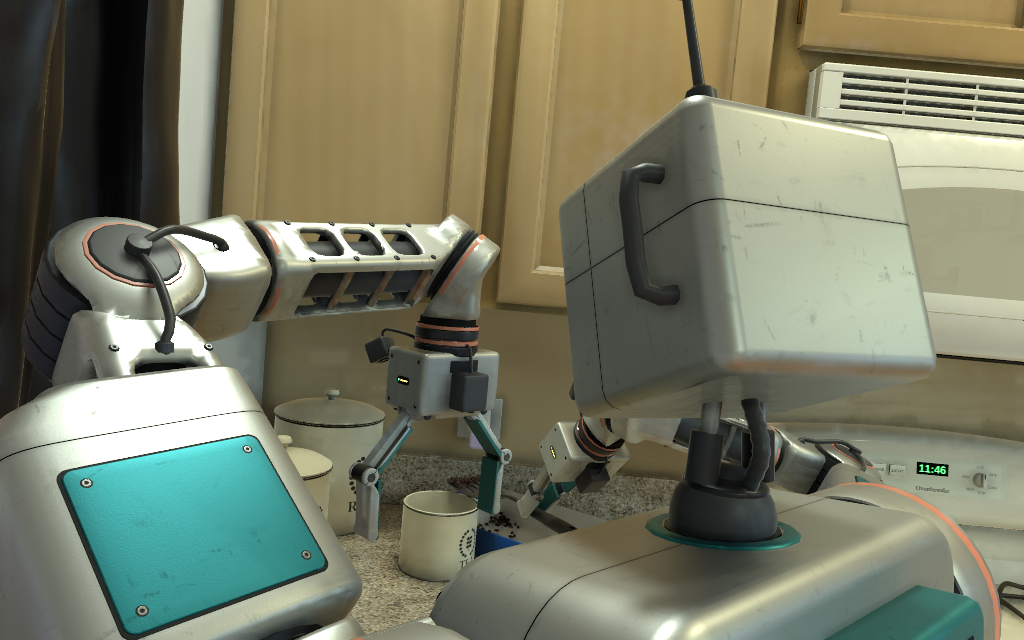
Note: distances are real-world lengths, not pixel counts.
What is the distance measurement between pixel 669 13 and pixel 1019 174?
0.559 metres

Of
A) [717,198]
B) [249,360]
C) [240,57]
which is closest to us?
[717,198]

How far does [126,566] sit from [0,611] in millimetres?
69

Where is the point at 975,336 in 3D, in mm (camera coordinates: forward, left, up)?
(1194, -682, -24)

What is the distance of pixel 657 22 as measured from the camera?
4.007ft

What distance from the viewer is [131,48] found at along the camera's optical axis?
0.814m

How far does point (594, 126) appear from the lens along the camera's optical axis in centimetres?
123.5

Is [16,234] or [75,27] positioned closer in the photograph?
[16,234]

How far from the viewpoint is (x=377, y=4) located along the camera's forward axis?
1227mm

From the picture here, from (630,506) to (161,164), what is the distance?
42.88 inches

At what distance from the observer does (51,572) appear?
0.342m

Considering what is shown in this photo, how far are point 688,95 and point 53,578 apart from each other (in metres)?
0.418

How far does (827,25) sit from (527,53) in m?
0.447

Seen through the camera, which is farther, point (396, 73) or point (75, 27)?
point (396, 73)

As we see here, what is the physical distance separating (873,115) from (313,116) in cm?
83.0

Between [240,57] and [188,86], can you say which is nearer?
[188,86]

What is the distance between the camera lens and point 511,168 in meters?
1.231

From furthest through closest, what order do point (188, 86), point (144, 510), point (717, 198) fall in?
point (188, 86) > point (717, 198) > point (144, 510)

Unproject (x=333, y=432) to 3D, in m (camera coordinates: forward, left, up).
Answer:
(1.377, 0.303, -0.191)

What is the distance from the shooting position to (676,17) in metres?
1.220

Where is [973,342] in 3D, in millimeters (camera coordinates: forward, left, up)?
(1194, -680, -33)

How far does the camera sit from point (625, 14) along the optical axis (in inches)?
48.08

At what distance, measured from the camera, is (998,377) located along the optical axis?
5.183 ft
